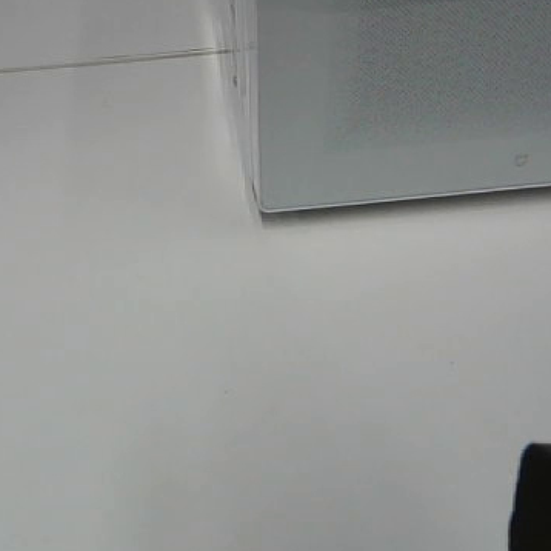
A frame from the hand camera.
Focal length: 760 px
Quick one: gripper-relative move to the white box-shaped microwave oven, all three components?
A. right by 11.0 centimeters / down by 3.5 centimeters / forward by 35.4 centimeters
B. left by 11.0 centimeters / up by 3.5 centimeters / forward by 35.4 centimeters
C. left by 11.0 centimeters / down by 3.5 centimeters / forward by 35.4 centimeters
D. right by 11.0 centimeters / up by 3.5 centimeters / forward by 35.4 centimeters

D

